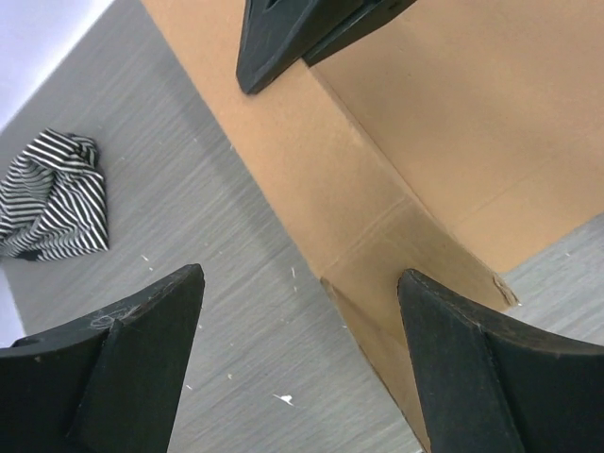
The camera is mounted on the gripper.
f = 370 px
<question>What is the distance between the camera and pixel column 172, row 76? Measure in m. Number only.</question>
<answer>0.486</answer>
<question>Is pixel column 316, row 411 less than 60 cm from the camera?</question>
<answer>Yep</answer>
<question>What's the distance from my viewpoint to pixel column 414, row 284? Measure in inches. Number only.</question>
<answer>5.0</answer>
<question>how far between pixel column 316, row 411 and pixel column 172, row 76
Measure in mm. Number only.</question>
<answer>441</answer>
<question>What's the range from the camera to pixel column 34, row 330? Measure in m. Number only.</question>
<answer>0.527</answer>
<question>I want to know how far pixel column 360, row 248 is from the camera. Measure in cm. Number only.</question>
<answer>15.3</answer>
